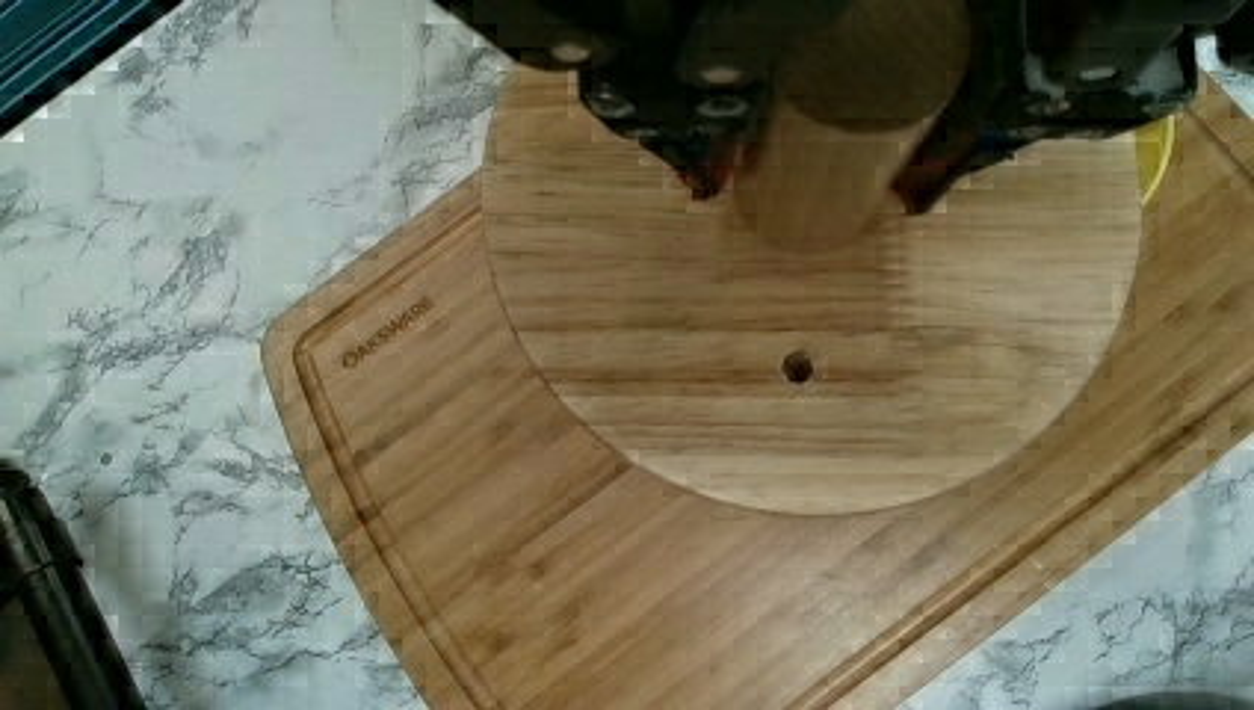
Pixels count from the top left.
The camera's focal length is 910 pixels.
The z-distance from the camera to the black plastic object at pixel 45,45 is 50.9 centimetres.
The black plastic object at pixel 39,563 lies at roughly 34.7 centimetres from the camera.
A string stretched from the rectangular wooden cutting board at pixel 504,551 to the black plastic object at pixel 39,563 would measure 17.6 centimetres.
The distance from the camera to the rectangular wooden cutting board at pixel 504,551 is 39.1 centimetres.
